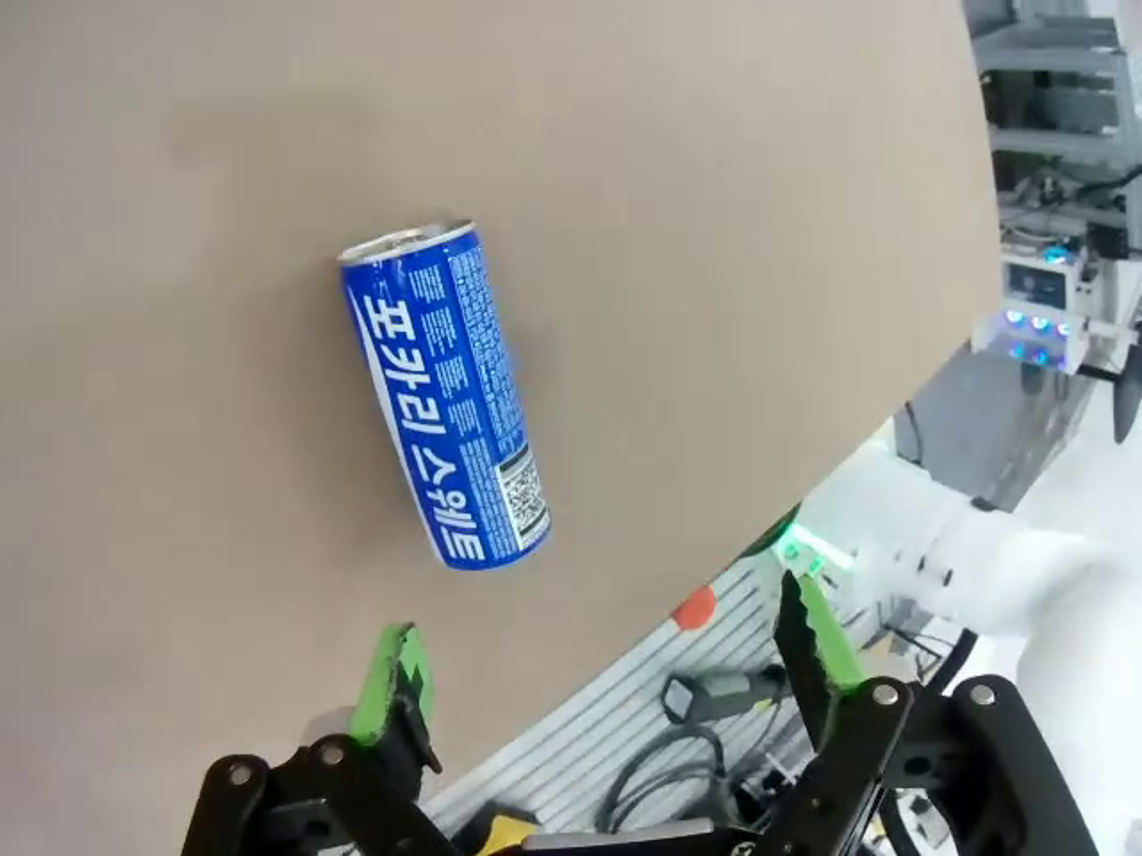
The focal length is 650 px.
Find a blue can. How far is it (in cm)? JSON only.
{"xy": [448, 418], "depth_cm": 22.3}
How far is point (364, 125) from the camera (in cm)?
22.0
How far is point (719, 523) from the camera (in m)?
0.393
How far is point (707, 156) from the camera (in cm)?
30.1
